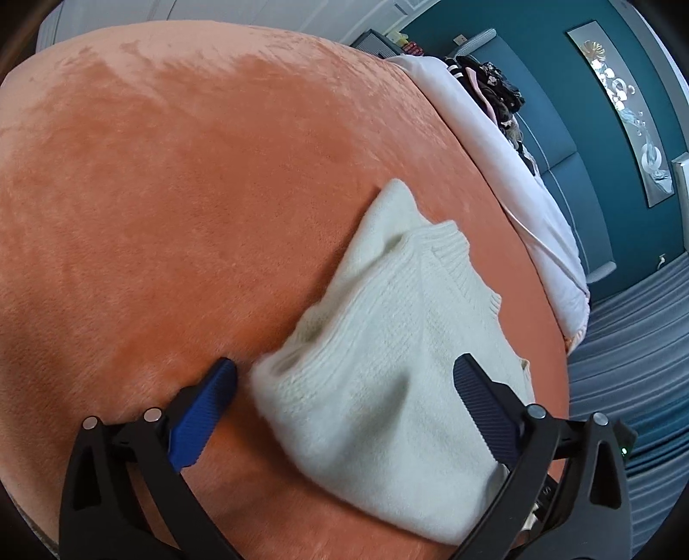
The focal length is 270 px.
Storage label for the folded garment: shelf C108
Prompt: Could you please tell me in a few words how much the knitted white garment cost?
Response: Can't tell from the photo.

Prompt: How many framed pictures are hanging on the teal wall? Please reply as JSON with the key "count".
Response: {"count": 1}

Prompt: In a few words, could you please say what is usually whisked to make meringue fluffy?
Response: Egg whites, usually with sugar.

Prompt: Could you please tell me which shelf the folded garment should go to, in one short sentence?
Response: The folded garment should go to shelf C108.

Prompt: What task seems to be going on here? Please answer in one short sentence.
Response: A gripper seems to be folding or picking up a white knitted garment on a bed.

Prompt: How far off is the white duvet @ <516, 181> from whoever took this picture (cm)? A rough figure will do. Spell it out.
Response: seventy-two centimetres

Prompt: Can you tell how far the point at <332, 434> is from the camera (cm)? A rough figure will do. Spell it out.
Response: nine centimetres

Prompt: How much distance separates the camera from the orange bed cover @ <193, 194> (cm)? A rough figure will do. Spell it out.
Response: twelve centimetres

